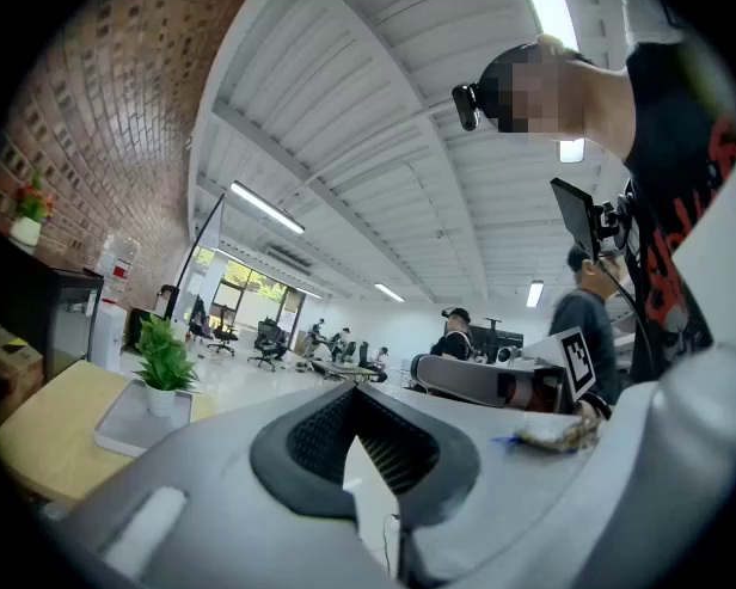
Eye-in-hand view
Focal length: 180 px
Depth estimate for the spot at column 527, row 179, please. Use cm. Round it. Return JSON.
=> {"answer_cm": 132}
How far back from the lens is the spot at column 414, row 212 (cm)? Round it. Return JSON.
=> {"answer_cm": 240}
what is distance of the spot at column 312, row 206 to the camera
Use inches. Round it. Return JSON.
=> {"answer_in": 109}
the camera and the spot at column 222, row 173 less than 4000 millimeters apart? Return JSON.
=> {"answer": true}
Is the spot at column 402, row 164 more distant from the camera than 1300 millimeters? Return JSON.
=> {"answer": true}
